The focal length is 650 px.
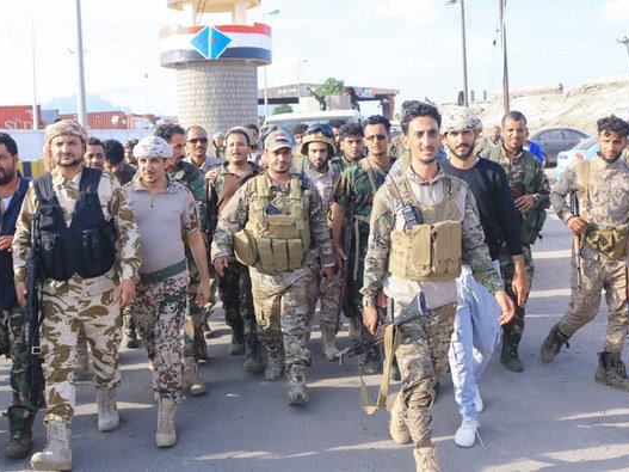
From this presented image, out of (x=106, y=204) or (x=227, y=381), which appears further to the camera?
(x=227, y=381)

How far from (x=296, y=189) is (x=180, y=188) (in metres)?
0.84

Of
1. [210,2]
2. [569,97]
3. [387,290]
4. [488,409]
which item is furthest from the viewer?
[569,97]

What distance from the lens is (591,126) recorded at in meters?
31.2

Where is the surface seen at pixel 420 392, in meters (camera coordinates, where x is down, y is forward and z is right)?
(0.80, 3.36, 0.55)

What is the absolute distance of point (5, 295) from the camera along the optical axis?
4011mm

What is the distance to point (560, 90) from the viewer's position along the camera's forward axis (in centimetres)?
3998

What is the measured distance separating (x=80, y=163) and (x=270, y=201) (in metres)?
1.39

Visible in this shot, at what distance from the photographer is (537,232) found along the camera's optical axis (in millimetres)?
5415

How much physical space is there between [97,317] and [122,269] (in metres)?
0.31

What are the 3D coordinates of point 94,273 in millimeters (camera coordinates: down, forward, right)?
(209, 3642, -1239)

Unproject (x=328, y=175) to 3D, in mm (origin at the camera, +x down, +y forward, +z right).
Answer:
(-537, 5739, 126)

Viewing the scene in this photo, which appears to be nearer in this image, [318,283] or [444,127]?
[444,127]

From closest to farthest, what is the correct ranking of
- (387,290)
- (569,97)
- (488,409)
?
(387,290) → (488,409) → (569,97)

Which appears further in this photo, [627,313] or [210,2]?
[210,2]

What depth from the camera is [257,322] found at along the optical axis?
5015 mm

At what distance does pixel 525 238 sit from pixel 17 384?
386 cm

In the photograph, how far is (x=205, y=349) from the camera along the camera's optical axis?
552 cm

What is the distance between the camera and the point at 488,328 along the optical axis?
4.06 m

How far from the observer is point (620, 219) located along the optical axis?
4.72 metres

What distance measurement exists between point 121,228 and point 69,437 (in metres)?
1.28

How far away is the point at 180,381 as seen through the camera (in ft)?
13.5

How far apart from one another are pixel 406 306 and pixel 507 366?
200 cm
